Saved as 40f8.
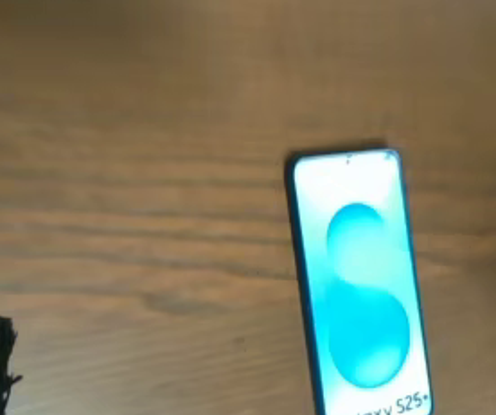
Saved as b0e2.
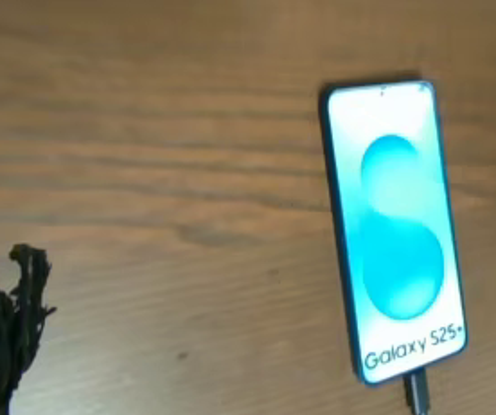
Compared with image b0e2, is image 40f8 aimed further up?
Yes
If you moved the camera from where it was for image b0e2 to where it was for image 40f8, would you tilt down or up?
Up
